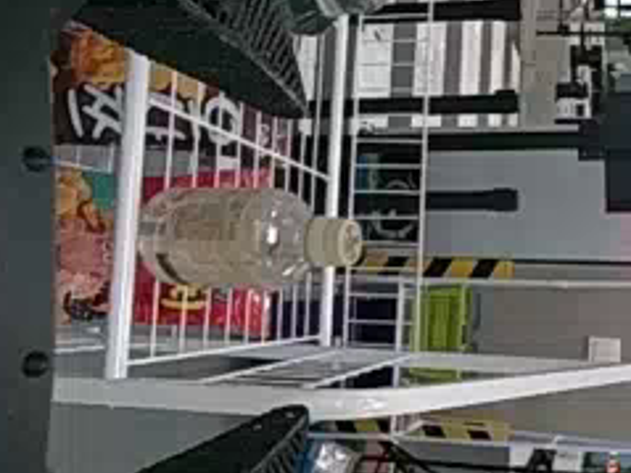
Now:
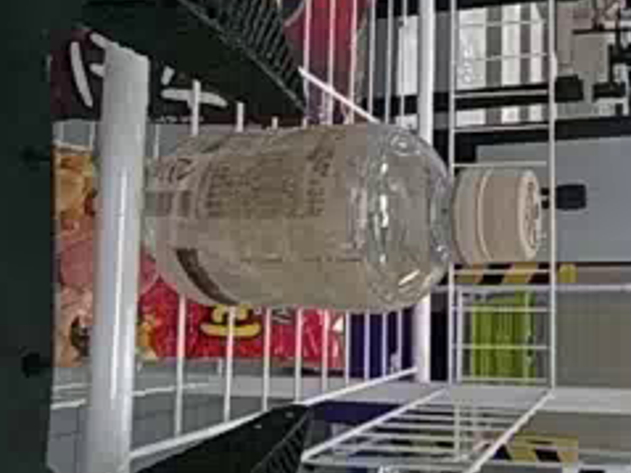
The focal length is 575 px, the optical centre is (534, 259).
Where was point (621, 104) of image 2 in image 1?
[583, 105]
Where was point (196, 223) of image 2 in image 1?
[168, 241]
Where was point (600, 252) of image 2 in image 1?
[536, 250]
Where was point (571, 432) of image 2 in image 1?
[508, 417]
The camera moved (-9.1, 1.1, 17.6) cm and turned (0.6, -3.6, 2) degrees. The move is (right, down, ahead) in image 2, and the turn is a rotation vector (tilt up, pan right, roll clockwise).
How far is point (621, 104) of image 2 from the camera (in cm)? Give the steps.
Match in image 1: (583, 105)
Lens distortion: small
With the camera's turn undone = (583, 105) rotated by (-0.6, 3.6, -2) degrees = (614, 108)
Shift in x = 614 − 621 = -7 px, too small to triangulate
Depth ≈ 815.4 cm
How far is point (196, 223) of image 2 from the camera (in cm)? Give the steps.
Match in image 1: (168, 241)
Lens distortion: small
With the camera's turn undone = (168, 241) rotated by (-0.6, 3.6, -2) degrees = (217, 259)
Shift in y = 259 − 223 = 36 px
Pixels from centre = 259 − 259 = 0 px
Depth = (focal length × move down − pixels from centre × move ahead) / shift = (575 × 1.1 − 0 × 17.6) / 36 = (632.5 − 0) / 36 = 632.5 / 36 = 17.6 cm
